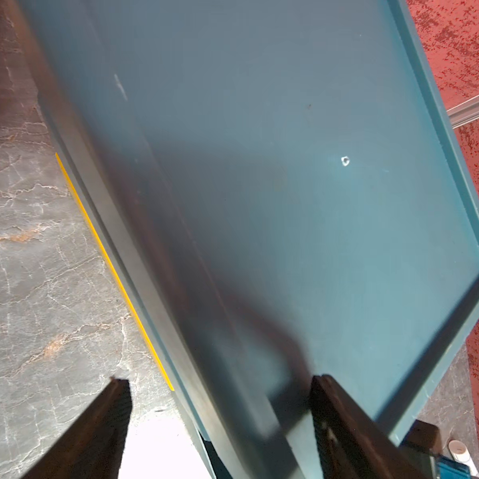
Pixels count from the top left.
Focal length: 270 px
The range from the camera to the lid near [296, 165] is 10.6 cm.
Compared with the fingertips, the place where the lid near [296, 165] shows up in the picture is higher.
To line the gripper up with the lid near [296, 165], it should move 3.0 cm right and 6.4 cm up.
